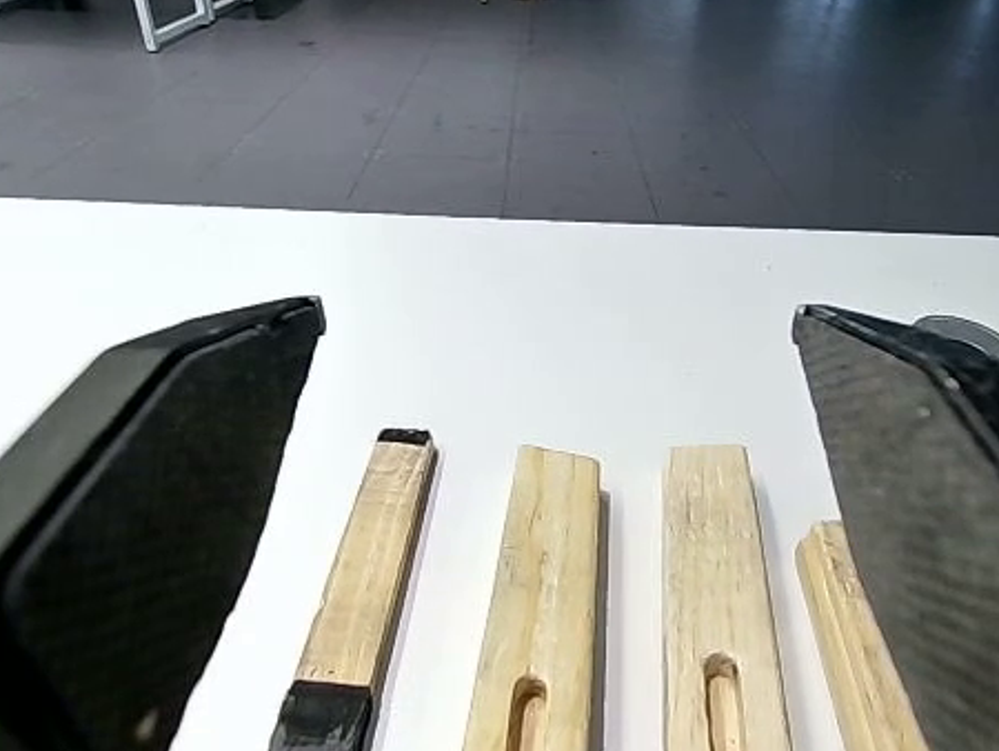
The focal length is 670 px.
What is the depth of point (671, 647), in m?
0.214
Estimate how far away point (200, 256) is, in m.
0.417
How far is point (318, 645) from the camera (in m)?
0.215
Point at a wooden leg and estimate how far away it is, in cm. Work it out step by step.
Position in the image: (527, 725)
Edges: (490, 616), (594, 622)
Size in pixels = sqrt((594 - 490)**2 + (622 - 616)**2) = 104 px
Physical size ~ 3.4 cm
Depth = focal length * physical size / size in pixels = 670 * 3.4 / 104 = 21.9 cm
